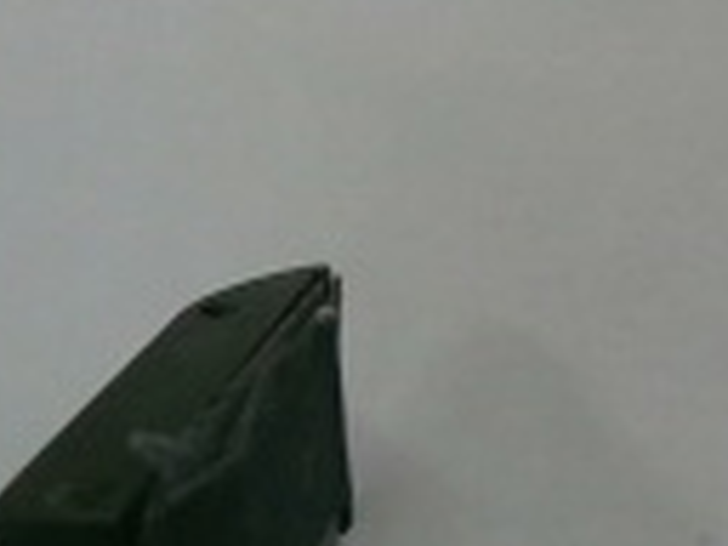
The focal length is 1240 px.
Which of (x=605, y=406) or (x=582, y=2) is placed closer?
(x=605, y=406)

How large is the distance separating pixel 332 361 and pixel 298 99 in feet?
0.157

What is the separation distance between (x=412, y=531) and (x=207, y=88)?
2.15 inches

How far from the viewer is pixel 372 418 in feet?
0.380

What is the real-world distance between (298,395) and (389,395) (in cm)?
3.0

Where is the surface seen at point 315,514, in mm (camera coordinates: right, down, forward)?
(-3, 17, 92)

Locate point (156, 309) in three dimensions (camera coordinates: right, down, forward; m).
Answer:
(-0.019, 0.004, 0.126)

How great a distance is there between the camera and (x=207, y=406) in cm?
7.8

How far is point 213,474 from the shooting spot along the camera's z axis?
2.95 inches

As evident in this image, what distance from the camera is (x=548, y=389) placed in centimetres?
11.4

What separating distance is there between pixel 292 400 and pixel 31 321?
0.049 meters

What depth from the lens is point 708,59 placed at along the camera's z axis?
128 millimetres

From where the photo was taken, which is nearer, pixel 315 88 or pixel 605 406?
pixel 605 406

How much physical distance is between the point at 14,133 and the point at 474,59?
0.158 feet

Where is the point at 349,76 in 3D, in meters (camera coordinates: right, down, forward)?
(-0.001, -0.021, 0.135)

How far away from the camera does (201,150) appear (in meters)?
0.134

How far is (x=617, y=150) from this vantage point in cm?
12.5

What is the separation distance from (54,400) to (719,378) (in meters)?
0.061

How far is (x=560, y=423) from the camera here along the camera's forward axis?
0.112m

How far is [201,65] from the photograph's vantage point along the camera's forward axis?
14.0 cm
